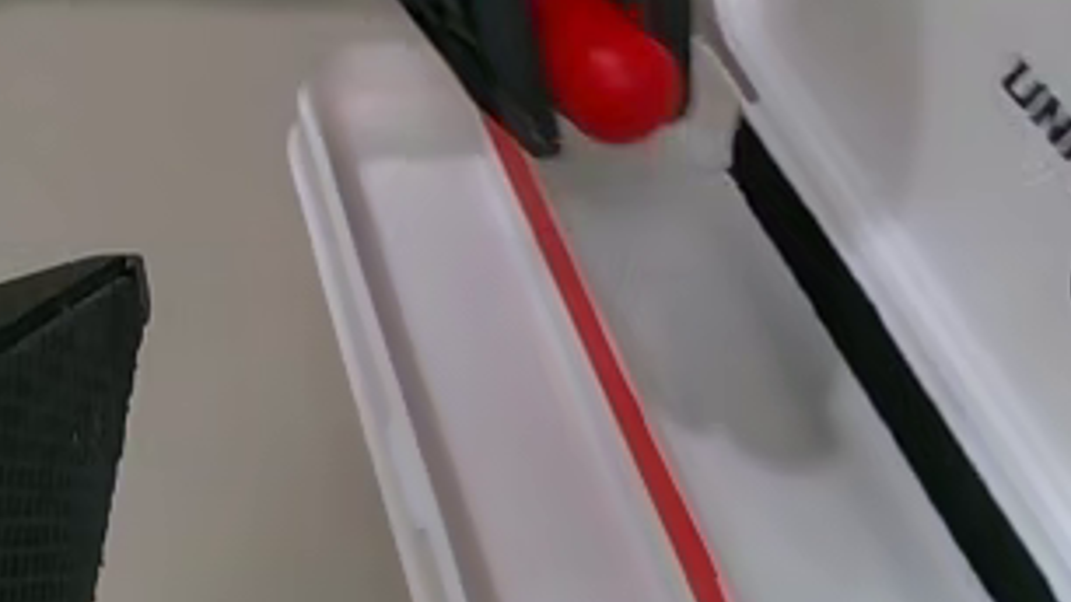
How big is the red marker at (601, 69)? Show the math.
Real span ≈ 2.6 cm
Endpoints: (534, 12), (664, 124)
Span in the image = √((664 - 534)² + (124 - 12)²) = 172 px
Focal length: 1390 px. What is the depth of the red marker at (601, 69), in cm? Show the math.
Depth = focal length × real span / span in the image = 1390 × 2.6 / 172 = 21.0 cm
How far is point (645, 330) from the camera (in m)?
0.237
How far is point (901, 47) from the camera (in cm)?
23.7
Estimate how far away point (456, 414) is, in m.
0.227
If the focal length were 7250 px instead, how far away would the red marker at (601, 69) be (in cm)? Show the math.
Depth = focal length × real span / span in the image = 7250 × 2.6 / 172 = 109.6 cm
